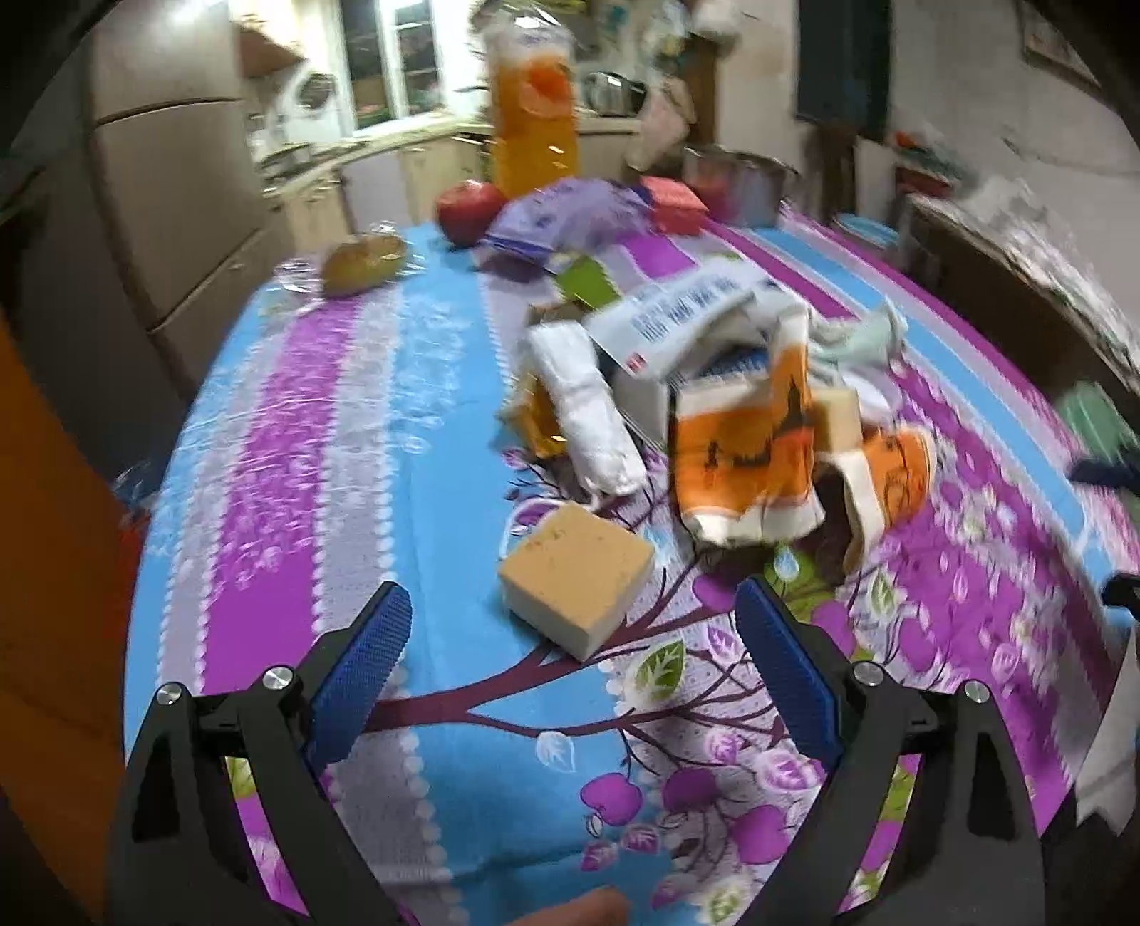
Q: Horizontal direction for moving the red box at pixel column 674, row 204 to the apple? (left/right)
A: left
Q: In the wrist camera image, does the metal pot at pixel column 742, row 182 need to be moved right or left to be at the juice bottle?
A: left
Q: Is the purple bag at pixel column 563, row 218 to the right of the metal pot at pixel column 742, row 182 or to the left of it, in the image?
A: left
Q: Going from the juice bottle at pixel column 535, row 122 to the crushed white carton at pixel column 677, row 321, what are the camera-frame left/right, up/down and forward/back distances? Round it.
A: right by 8 centimeters, then down by 27 centimeters, then back by 14 centimeters
